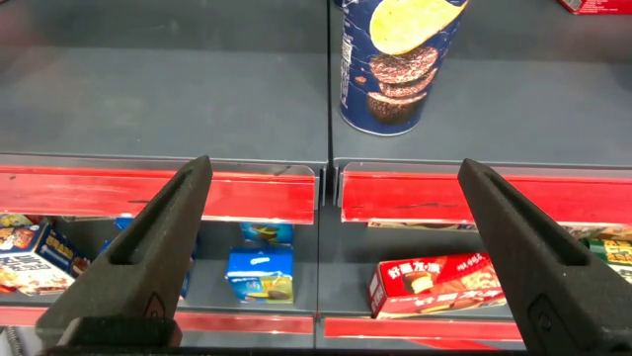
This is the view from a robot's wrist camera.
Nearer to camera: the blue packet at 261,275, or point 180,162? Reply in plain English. Of the blue packet at 261,275 and point 180,162, the lower depth value goes to point 180,162.
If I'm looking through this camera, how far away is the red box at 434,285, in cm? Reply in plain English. In this image, the depth of the red box at 434,285 is roughly 49.4 centimetres.
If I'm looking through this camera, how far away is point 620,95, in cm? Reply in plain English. The z-distance from the camera to point 620,95 is 29.3 centimetres.
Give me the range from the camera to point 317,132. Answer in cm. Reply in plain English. The distance between the lens and point 317,132 is 26.2 centimetres.
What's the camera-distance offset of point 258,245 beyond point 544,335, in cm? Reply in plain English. Subtracting the depth of point 544,335 from that of point 258,245 gives 51.7 centimetres.
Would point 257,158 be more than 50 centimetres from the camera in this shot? no
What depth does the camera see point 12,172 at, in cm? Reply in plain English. The depth at point 12,172 is 23.0 centimetres.
